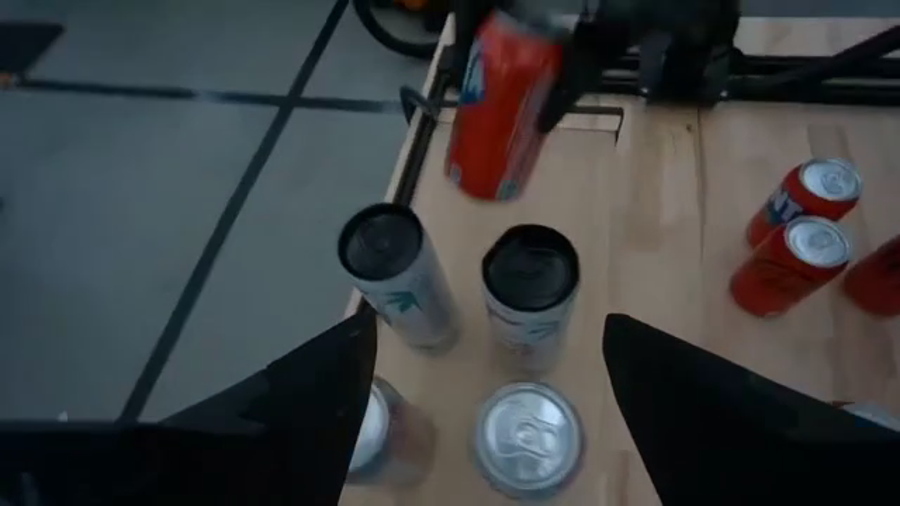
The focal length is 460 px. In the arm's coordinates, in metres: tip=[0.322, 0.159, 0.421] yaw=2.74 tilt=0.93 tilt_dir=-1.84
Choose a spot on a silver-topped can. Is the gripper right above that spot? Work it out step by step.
Silver-topped can: at (528, 436)
Spot straight below the gripper: (525, 450)
Gap right in the picture ≈ 0.002 m
Gap up in the picture ≈ 0.007 m
Picture right, in the arm's axes = (cos(yaw), sin(yaw)) = (cos(2.74), sin(2.74)) = (-0.920, 0.391)
Picture up, in the arm's axes = (-sin(yaw), cos(yaw)) = (-0.391, -0.920)
Move = gap right × picture right + gap up × picture up = 0.002 × (-0.920, 0.391) + 0.007 × (-0.391, -0.920) = (-0.005, -0.006) m
New position = tip + move = (0.322, 0.159) + (-0.005, -0.006) = (0.317, 0.153) m
Distance to move = √((-0.005)² + (-0.006)²) = 0.008 m
Lined up (within 0.02 m)? 0.008 < 0.02, so yes
